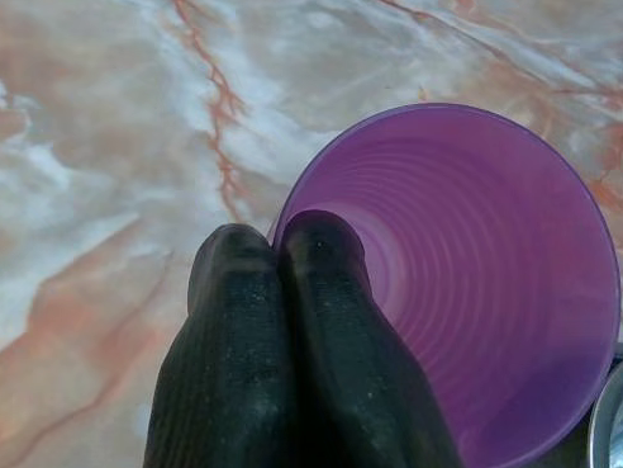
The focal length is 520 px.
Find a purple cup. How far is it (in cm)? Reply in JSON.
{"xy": [493, 266], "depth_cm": 14.0}
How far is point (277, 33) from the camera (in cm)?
36.4
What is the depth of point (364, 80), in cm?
34.7
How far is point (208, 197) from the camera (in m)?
0.25
